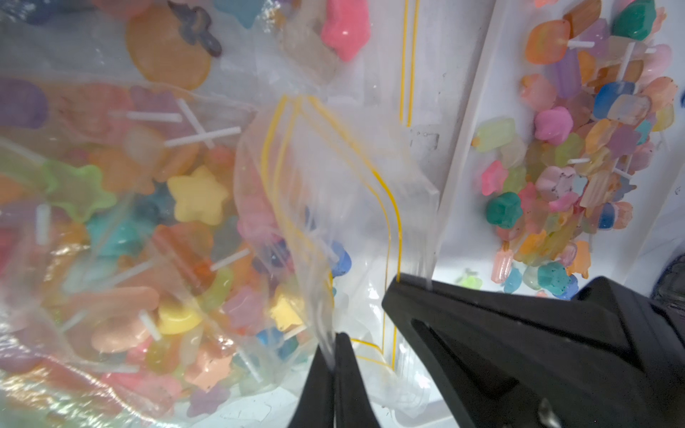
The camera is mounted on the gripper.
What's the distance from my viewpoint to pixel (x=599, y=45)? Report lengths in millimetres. approx. 154 millimetres
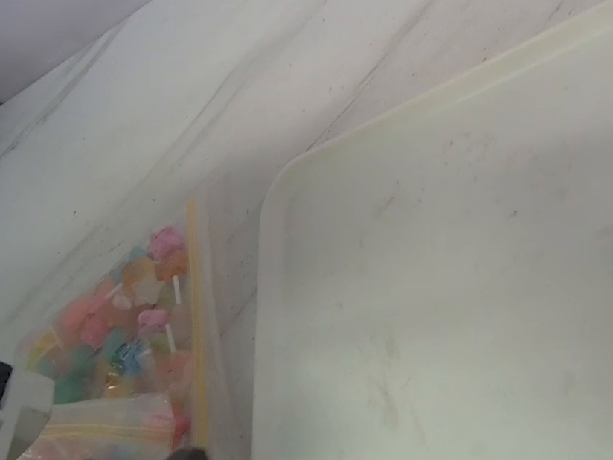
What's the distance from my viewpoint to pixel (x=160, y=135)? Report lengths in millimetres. approx. 480 millimetres
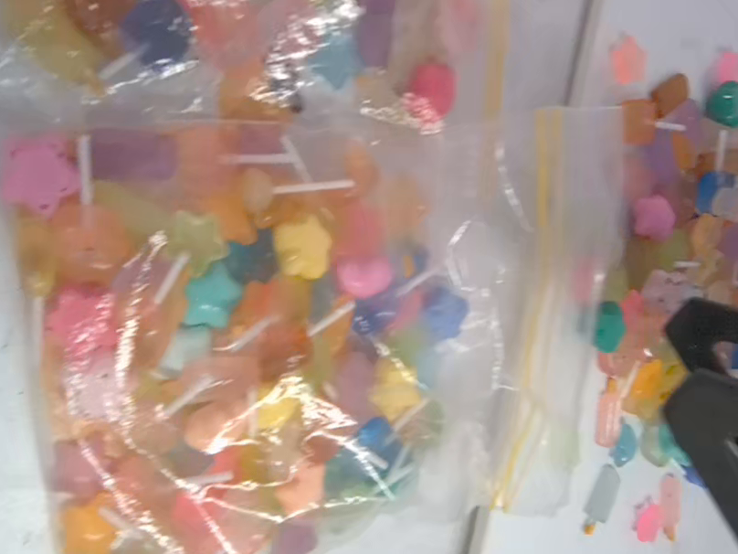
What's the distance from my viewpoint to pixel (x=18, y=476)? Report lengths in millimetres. approx. 188 millimetres
